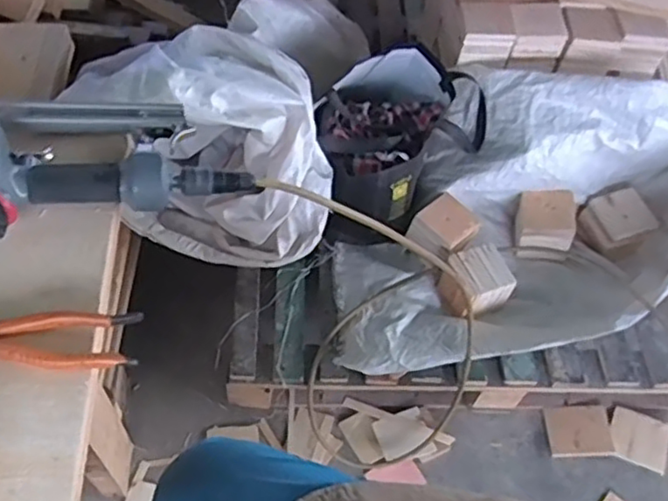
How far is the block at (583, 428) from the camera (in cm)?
118.4
